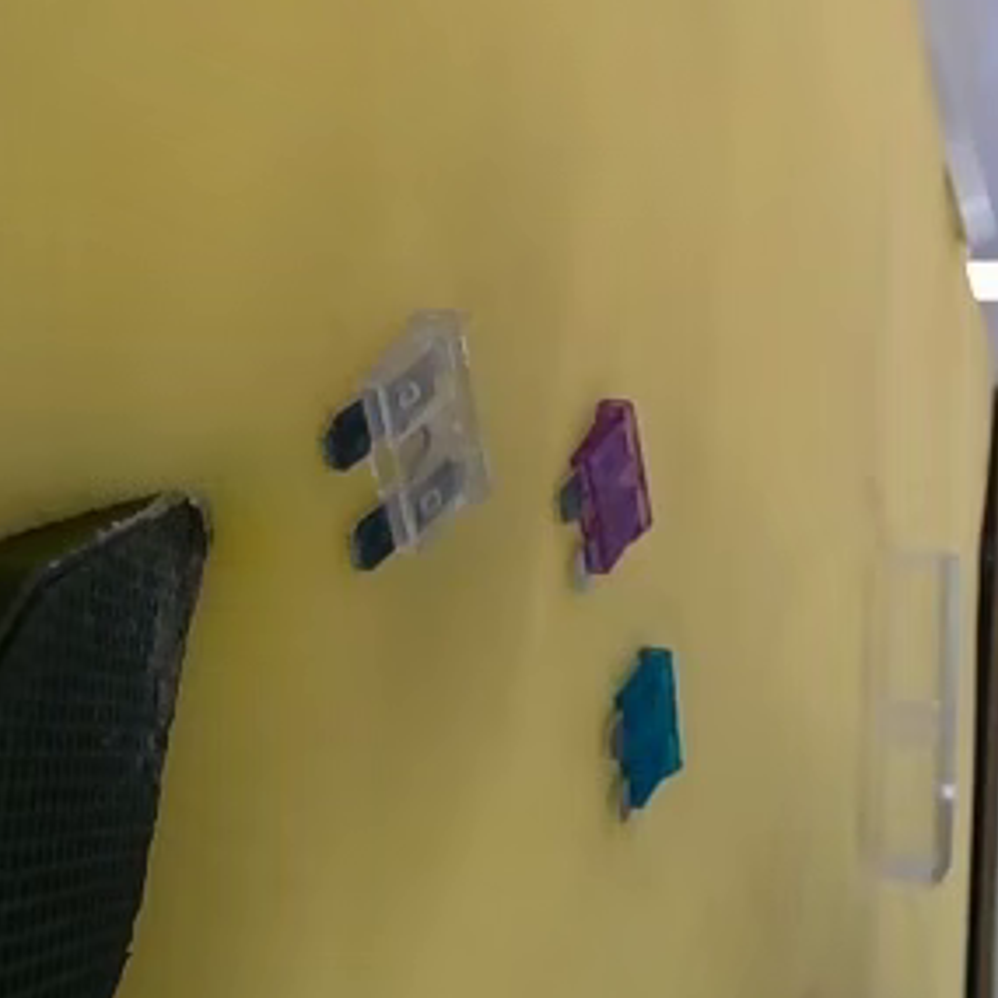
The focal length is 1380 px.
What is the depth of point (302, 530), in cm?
11.5
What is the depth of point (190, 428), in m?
0.102
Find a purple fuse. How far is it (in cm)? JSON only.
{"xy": [611, 488], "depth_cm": 17.8}
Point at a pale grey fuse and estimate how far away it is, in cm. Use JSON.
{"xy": [407, 428], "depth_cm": 12.9}
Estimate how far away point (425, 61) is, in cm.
13.7
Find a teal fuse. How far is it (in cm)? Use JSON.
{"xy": [649, 730], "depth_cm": 19.2}
